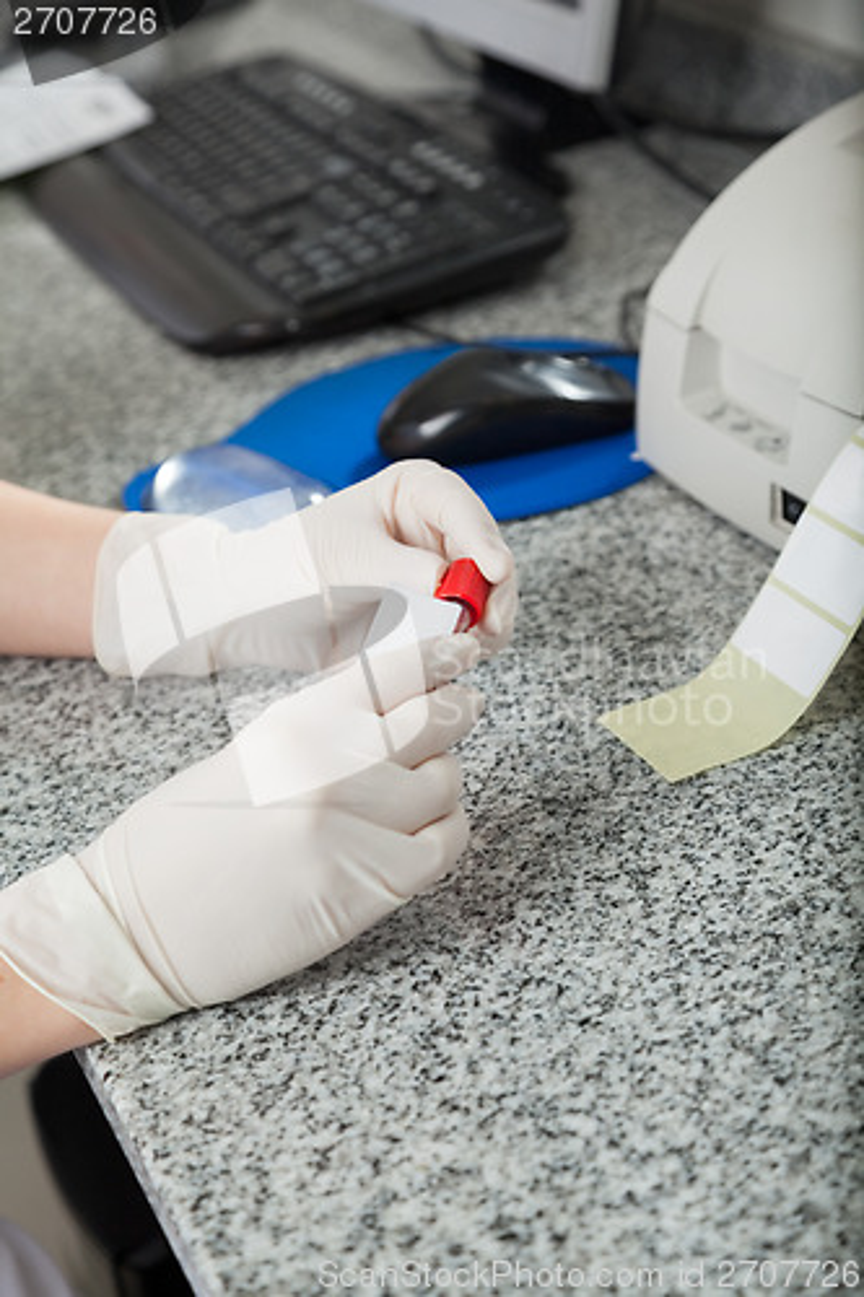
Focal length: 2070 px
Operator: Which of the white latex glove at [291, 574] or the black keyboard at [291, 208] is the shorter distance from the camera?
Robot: I'd say the white latex glove.
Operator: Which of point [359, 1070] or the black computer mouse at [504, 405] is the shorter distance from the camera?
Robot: I'd say point [359, 1070].
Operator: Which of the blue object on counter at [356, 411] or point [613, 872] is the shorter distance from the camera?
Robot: I'd say point [613, 872].
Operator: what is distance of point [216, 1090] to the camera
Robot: Its depth is about 72.7 centimetres.
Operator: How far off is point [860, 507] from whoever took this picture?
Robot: Somewhere near 82.9 centimetres.
